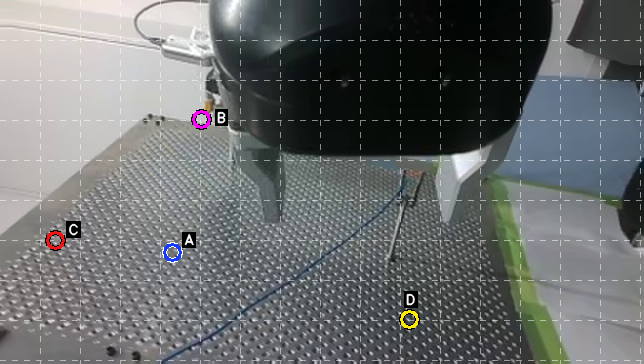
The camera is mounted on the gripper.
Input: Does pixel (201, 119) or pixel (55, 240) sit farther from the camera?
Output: pixel (201, 119)
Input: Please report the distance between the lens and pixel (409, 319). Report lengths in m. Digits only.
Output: 0.657
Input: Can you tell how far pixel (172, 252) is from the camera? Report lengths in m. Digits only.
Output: 0.707
